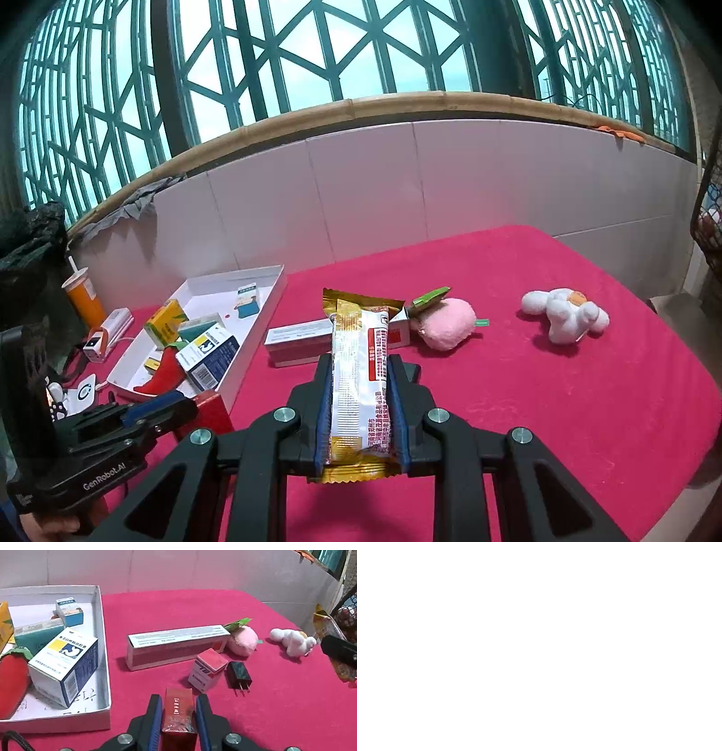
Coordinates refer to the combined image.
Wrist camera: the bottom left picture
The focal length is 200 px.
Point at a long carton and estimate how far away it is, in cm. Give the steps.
Pixel: (177, 647)
Edges: (175, 629), (180, 661)
Apparent size = sqrt((180 - 175)^2 + (661 - 629)^2) = 32 px
Real size ≈ 5.1 cm
Depth = focal length * real size / apparent size = 200 * 5.1 / 32 = 31.9 cm
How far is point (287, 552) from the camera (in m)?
0.75
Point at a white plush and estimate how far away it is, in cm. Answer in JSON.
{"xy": [294, 640], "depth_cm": 38.6}
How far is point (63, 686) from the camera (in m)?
0.18
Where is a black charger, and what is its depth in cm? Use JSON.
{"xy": [239, 678], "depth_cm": 28.6}
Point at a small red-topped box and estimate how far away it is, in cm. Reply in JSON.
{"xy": [207, 669], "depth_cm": 25.2}
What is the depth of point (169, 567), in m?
0.50
